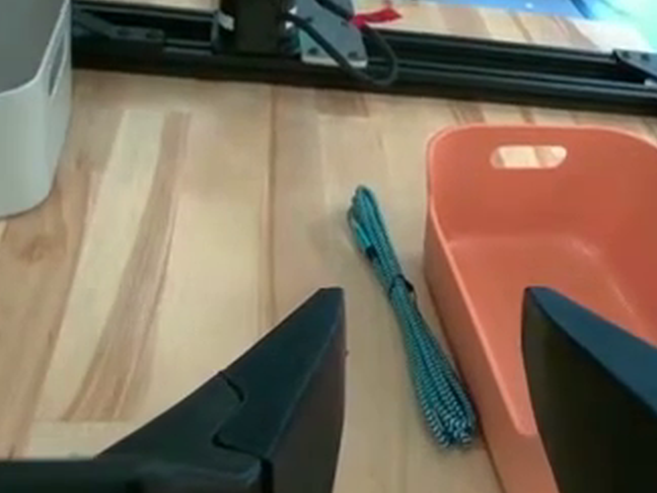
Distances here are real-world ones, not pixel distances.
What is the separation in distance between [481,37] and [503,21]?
54 mm

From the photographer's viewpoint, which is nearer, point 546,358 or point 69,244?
point 546,358

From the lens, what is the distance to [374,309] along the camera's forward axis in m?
0.352

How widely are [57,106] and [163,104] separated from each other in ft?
0.294

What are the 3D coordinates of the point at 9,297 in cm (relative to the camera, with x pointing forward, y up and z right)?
(33.2, -2.4, -15.2)

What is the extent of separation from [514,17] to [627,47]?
11.5 cm

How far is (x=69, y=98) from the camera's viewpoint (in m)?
0.426

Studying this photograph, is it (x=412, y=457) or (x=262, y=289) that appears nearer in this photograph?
(x=412, y=457)

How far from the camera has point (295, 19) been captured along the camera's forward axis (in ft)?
1.585

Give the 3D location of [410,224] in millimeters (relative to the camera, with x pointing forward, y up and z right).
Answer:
(406, 14, 51)

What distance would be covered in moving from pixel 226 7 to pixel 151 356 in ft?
0.889

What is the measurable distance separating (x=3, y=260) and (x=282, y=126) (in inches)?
7.75

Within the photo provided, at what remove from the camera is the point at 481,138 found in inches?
13.76

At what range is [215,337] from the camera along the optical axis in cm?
32.9

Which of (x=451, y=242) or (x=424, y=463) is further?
(x=451, y=242)

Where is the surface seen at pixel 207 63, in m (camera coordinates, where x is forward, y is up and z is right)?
(0.485, 0.134, -0.087)

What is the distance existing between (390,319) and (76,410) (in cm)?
15.3

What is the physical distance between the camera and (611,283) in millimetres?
380

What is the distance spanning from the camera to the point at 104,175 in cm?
40.3

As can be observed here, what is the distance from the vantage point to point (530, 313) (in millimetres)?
99

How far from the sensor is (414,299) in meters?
0.343

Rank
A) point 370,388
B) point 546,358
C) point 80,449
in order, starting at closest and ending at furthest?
point 546,358 → point 80,449 → point 370,388

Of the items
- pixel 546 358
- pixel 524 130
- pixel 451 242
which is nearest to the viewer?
pixel 546 358
